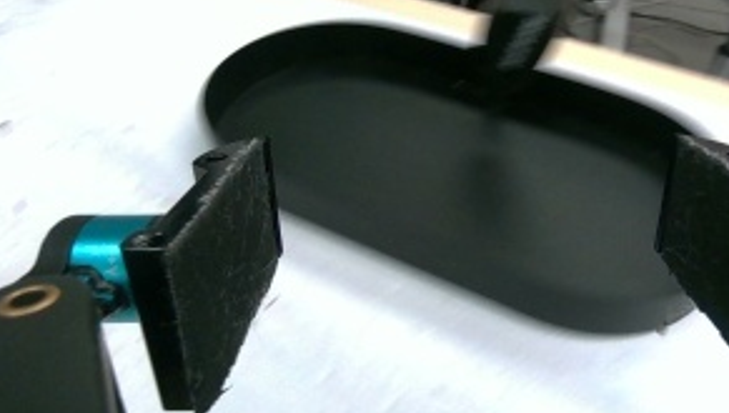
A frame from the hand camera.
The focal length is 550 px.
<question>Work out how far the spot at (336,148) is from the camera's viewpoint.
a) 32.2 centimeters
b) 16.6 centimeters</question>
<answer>a)</answer>
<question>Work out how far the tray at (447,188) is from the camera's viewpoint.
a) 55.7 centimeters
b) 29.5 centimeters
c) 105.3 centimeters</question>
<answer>b)</answer>
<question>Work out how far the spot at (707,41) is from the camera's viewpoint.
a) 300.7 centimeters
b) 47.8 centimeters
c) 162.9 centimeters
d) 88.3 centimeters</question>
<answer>c)</answer>
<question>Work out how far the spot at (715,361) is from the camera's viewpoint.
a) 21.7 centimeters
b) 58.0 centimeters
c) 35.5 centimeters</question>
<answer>a)</answer>
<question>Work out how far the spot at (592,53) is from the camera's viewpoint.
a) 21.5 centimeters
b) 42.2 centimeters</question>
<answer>b)</answer>
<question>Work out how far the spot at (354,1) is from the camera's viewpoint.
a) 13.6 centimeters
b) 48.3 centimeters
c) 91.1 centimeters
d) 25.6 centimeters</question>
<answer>b)</answer>
